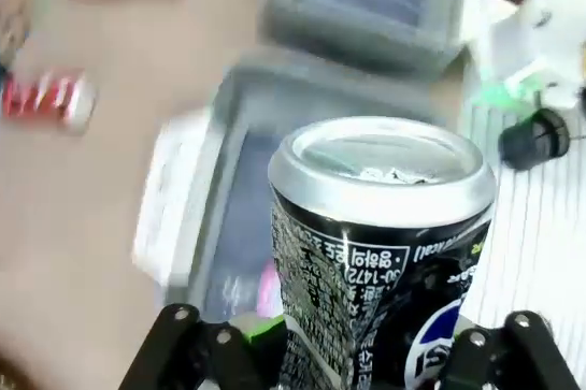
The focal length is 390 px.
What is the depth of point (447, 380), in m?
0.086
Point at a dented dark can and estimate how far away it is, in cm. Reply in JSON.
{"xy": [377, 250], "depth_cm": 8.1}
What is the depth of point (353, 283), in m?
0.085
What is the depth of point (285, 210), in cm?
9.1
